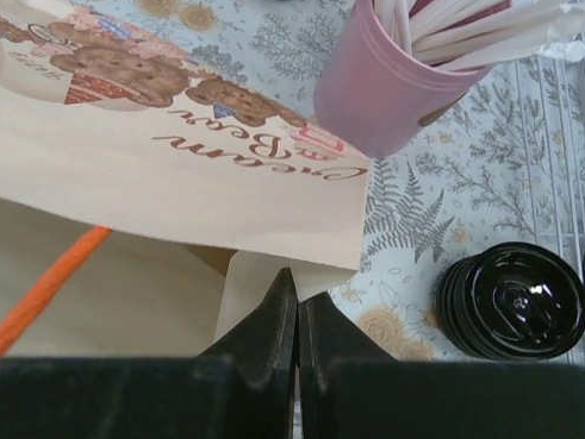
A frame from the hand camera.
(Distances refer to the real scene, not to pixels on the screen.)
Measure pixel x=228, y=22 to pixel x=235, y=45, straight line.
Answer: 2.6 centimetres
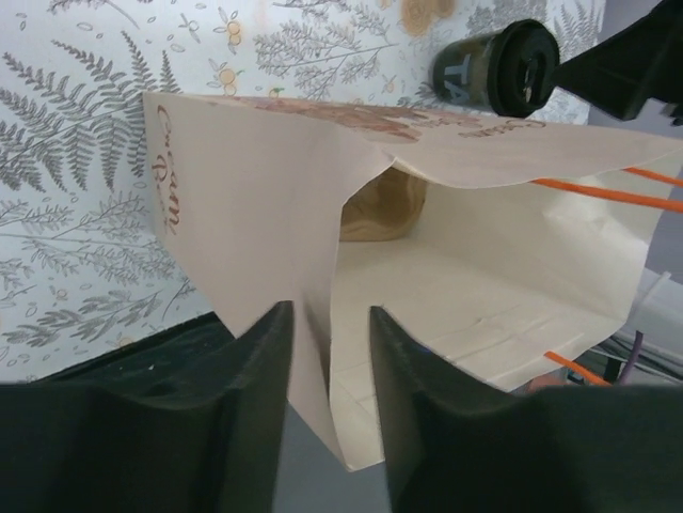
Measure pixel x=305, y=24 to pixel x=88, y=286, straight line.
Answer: 28.2 centimetres
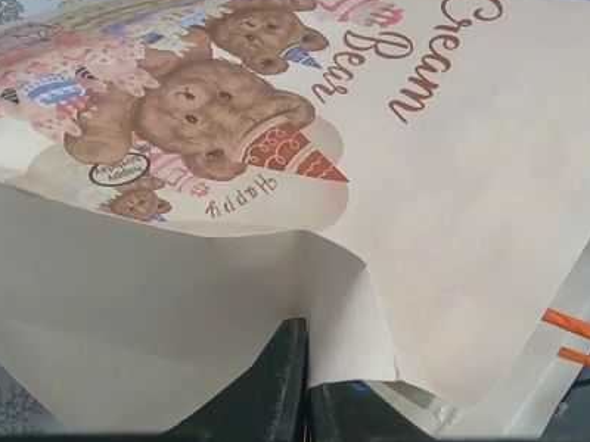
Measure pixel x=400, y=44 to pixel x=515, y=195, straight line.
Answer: 9.1 centimetres
